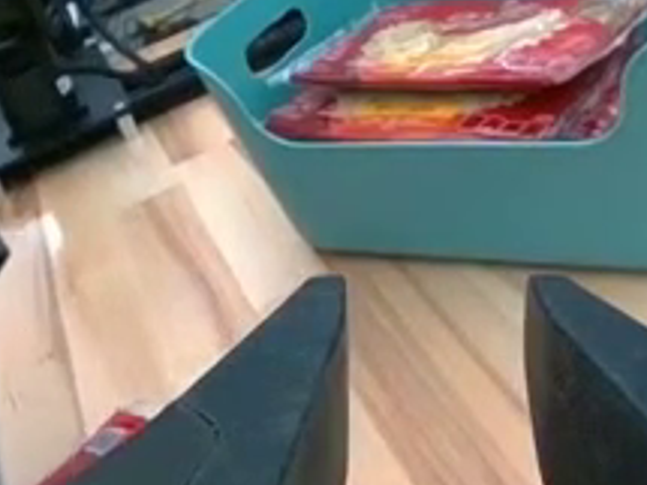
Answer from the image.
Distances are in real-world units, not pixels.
Operator: what is distance between the spot at pixel (434, 16) and the spot at pixel (79, 67)
Robot: about 347 millimetres
Operator: Judging by depth only, is the spot at pixel (242, 7) nearer to the viewer than the spot at pixel (624, 435)?
Robot: nope
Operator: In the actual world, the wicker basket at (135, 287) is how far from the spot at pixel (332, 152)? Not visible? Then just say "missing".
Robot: missing
Operator: Compute the norm of the vector from the teal basket at (603, 185) to the spot at pixel (19, 197). Not visible? Then just say "missing".
Robot: about 433 millimetres
